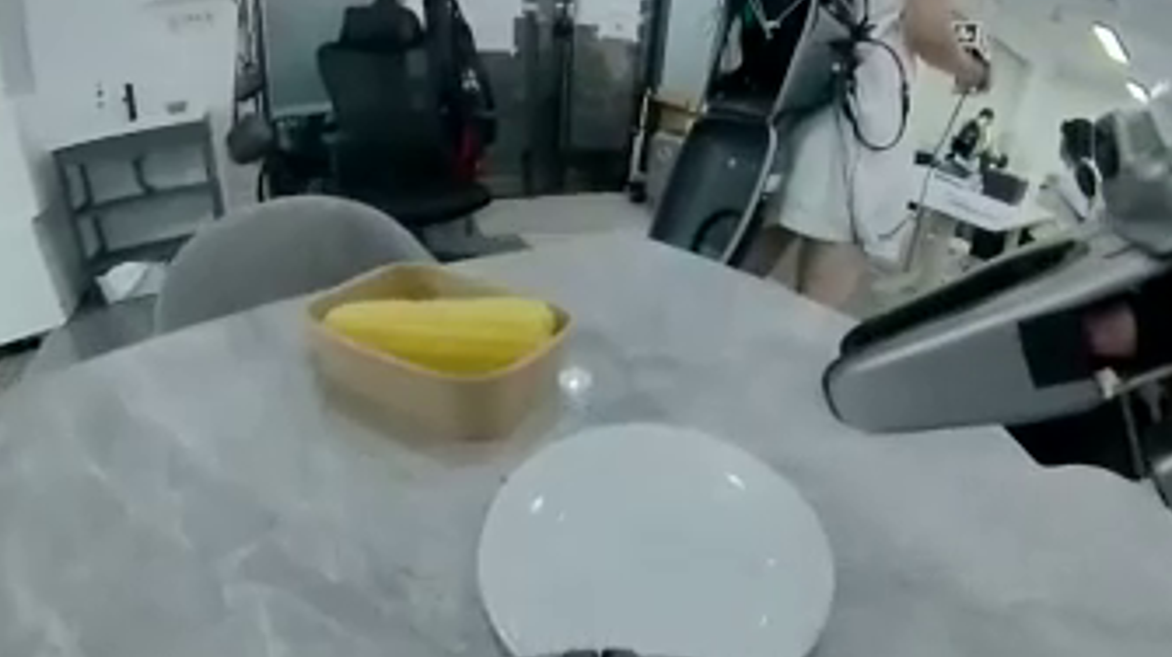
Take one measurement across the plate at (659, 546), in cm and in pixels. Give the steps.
Actual size ≈ 16.6 cm
Opposite edges: (482, 528), (834, 563)
Apparent size = √((834 − 482)² + (563 − 528)²) = 354 px
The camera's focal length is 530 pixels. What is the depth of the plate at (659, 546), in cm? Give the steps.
Distance from the camera = focal length × actual size ÷ apparent size = 530 × 16.6 ÷ 354 = 24.9 cm
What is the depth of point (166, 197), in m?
2.108
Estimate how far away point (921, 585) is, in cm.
23.8
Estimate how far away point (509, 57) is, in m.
3.020
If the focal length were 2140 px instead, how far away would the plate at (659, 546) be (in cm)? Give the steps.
Distance from the camera = focal length × actual size ÷ apparent size = 2140 × 16.6 ÷ 354 = 100.4 cm
